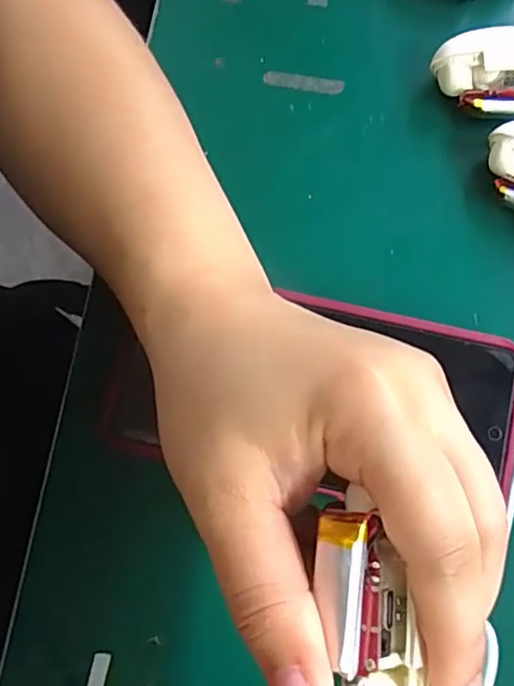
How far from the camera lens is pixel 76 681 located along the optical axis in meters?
0.253

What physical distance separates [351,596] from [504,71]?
0.238m

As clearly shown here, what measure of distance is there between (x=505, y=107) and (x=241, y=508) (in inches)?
8.88

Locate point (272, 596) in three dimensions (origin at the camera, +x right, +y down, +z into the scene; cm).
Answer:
(0.4, 5.7, 14.1)

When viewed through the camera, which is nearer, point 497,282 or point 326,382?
point 326,382

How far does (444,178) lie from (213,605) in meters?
0.214

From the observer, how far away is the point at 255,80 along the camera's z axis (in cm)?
30.2

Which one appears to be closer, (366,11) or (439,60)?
(439,60)

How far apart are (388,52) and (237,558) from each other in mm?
258

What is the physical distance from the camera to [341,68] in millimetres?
298

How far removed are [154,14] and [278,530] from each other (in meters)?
0.270

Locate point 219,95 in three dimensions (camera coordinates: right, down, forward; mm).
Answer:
(-17, -121, 300)

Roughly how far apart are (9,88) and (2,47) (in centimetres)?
1.8

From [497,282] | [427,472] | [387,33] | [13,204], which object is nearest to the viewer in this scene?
[427,472]

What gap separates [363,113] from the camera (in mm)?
291

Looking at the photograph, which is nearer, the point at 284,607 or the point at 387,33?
the point at 284,607

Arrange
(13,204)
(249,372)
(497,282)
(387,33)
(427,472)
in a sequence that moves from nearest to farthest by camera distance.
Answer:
1. (427,472)
2. (249,372)
3. (497,282)
4. (387,33)
5. (13,204)

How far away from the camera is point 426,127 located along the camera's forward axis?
0.286 meters

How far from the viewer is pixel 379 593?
0.142 m

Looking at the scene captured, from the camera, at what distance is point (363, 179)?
28.3 centimetres

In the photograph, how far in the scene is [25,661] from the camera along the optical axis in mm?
256

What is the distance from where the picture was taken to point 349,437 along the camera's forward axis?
0.142 m

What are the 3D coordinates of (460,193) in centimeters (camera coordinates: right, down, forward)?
(9.7, -7.1, 27.8)
